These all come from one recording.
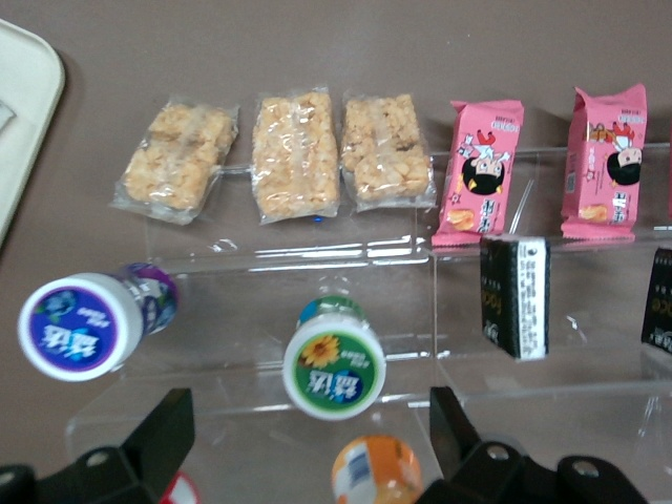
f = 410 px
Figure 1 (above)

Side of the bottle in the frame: left.
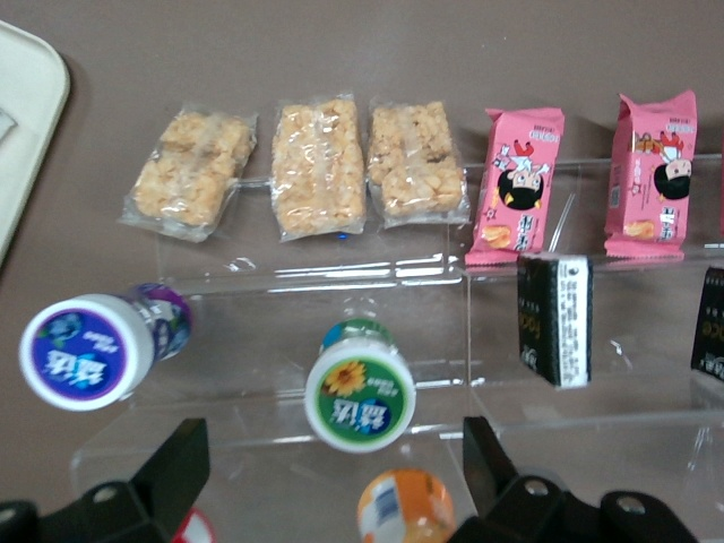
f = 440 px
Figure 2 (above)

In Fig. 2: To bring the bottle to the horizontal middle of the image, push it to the right.
